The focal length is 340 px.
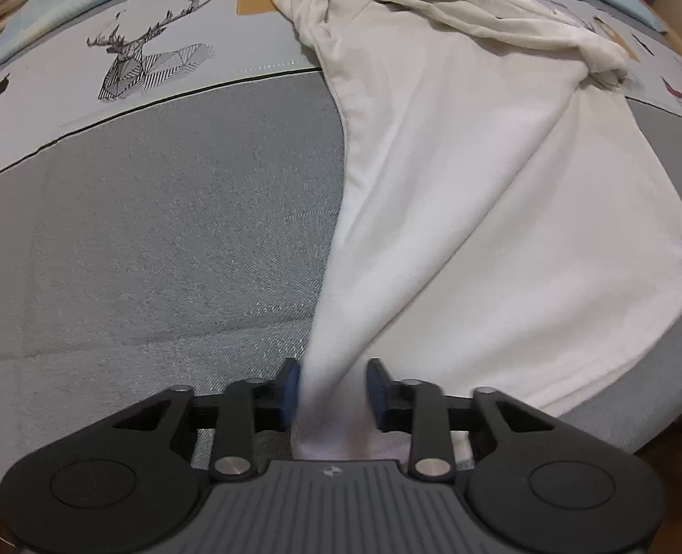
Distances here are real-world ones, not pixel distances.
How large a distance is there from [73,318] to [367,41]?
0.32 meters

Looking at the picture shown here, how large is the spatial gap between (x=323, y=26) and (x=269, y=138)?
157mm

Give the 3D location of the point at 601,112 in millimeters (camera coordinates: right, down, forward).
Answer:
(263, -168, 240)

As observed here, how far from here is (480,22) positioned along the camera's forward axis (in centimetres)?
25.7

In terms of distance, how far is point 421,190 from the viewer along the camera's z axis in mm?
200

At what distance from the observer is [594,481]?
0.147 feet

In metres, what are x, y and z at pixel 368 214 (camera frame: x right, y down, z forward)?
(0.015, -0.035, 0.189)

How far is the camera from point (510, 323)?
17.1 centimetres

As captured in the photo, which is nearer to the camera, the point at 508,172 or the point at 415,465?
the point at 415,465

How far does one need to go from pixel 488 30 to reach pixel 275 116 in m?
0.24

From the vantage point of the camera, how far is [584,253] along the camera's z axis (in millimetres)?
189

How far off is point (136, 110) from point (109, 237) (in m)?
0.12

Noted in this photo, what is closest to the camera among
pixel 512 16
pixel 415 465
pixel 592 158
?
pixel 415 465

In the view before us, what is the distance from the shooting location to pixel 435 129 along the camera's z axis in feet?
0.72

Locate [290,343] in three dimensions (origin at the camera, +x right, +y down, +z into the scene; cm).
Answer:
(-2.6, 3.3, 16.9)

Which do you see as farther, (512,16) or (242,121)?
(512,16)

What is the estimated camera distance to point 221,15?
0.885 feet

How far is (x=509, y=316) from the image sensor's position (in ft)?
0.57

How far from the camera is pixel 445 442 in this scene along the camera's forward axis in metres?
0.07

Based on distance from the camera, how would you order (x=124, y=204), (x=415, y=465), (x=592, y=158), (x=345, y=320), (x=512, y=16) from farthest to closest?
1. (x=512, y=16)
2. (x=592, y=158)
3. (x=124, y=204)
4. (x=345, y=320)
5. (x=415, y=465)

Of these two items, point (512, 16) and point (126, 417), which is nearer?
point (126, 417)

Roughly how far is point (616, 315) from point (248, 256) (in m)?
0.24

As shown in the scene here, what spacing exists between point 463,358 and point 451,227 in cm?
7.6
